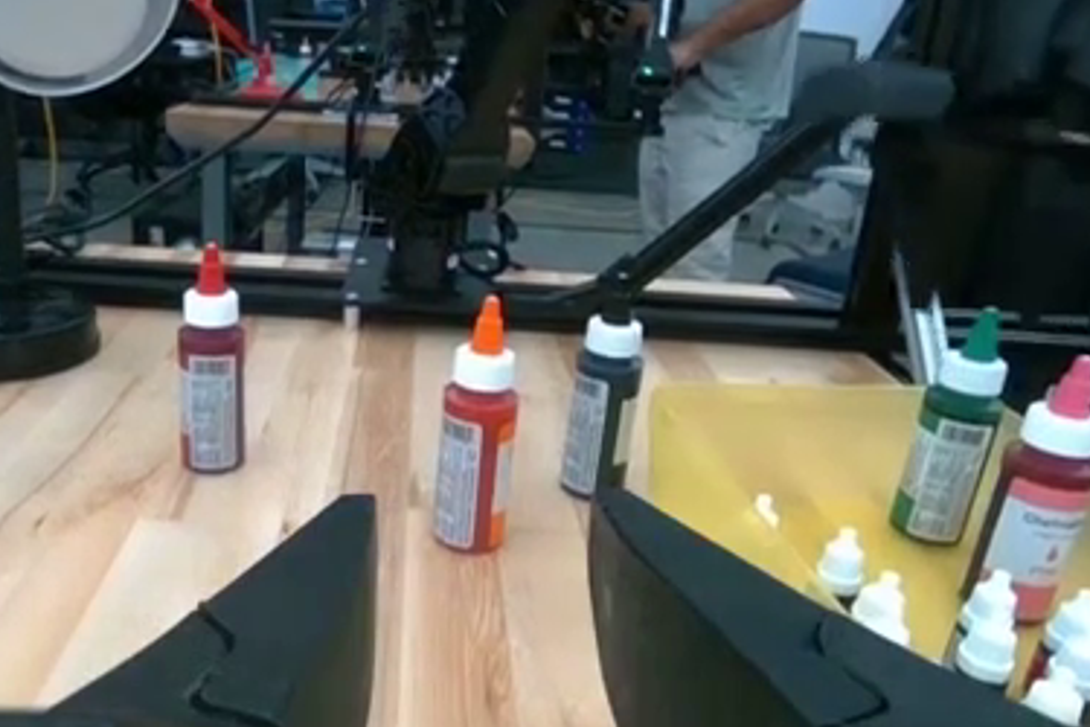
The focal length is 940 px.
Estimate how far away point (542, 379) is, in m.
0.665
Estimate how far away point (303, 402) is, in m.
0.599
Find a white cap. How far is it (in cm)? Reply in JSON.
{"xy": [1059, 690], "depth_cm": 31.9}
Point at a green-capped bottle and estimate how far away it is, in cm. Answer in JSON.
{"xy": [963, 408], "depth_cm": 45.7}
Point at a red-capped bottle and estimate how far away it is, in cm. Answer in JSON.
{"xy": [213, 312], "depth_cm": 47.9}
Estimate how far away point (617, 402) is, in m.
0.486
